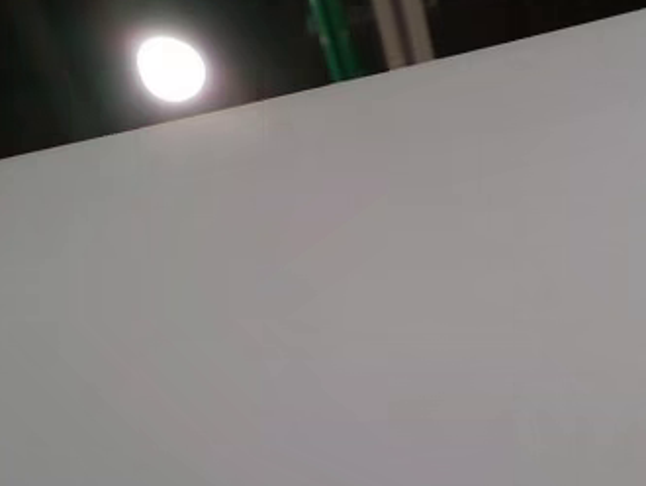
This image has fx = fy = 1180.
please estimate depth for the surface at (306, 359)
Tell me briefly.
Somewhere near 79.4 centimetres.
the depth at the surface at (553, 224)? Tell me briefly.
84.9 centimetres, roughly.
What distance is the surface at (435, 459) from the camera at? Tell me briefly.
Somewhere near 68.6 centimetres.
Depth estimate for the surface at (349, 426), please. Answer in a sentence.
The depth is 72.8 centimetres.
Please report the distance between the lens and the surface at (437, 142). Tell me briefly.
99.3 centimetres or so.
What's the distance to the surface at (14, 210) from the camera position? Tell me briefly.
107.9 centimetres, roughly.
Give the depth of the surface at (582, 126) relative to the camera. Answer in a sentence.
The surface at (582, 126) sits about 95.0 centimetres away.
